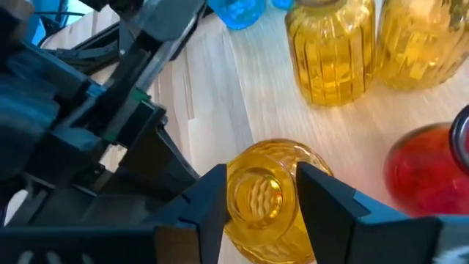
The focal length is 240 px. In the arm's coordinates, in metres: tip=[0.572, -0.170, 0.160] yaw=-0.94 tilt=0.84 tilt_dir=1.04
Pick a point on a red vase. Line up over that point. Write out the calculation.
Red vase: at (427, 180)
Where the gripper would land: (269, 177)
Error right in the image ≈ 0.076 m
Error up in the image ≈ 0.001 m
Image right, in the arm's axes = (cos(yaw), sin(yaw)) = (cos(-0.94), sin(-0.94)) = (0.590, -0.808)
Image up, in the arm's axes = (-sin(yaw), cos(yaw)) = (0.808, 0.590)
Move = error right × image right + error up × image up = 0.076 × (0.590, -0.808) + 0.001 × (0.808, 0.590) = (0.046, -0.061) m
Target = tip + move = (0.572, -0.170) + (0.046, -0.061) = (0.618, -0.231) m
Length of the move = √(0.046² + (-0.061)²) = 0.076 m
Already lined up (within 0.02 m)? 0.076 ≥ 0.02, so no
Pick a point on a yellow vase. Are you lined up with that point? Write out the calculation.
Yellow vase: at (266, 232)
Where the gripper would land: (269, 177)
Error right in the image ≈ -0.003 m
Error up in the image ≈ -0.025 m
Image right, in the arm's axes = (cos(yaw), sin(yaw)) = (cos(-0.94), sin(-0.94)) = (0.590, -0.808)
Image up, in the arm's axes = (-sin(yaw), cos(yaw)) = (0.808, 0.590)
Move = error right × image right + error up × image up = -0.003 × (0.590, -0.808) + (-0.025) × (0.808, 0.590) = (-0.022, -0.012) m
Target = tip + move = (0.572, -0.170) + (-0.022, -0.012) = (0.550, -0.182) m
Length of the move = √((-0.022)² + (-0.012)²) = 0.025 m
Lined up (within 0.02 m)? 0.025 ≥ 0.02, so no
